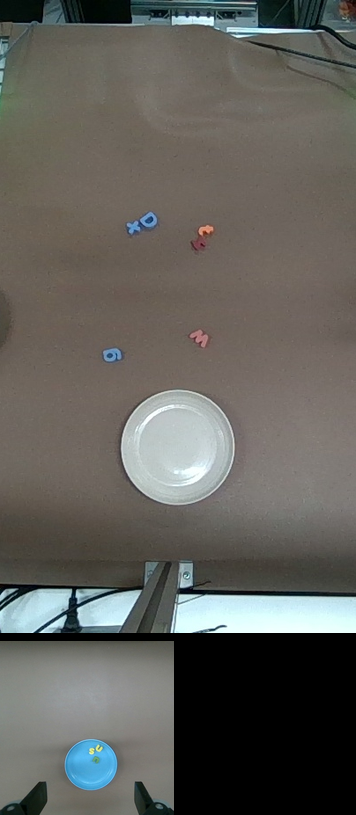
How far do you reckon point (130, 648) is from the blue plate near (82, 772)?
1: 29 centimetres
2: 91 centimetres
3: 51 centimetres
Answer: 3
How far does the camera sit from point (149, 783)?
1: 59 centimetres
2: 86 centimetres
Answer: 1
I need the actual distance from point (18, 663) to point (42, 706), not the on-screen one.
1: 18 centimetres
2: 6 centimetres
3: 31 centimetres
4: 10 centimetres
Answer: 1
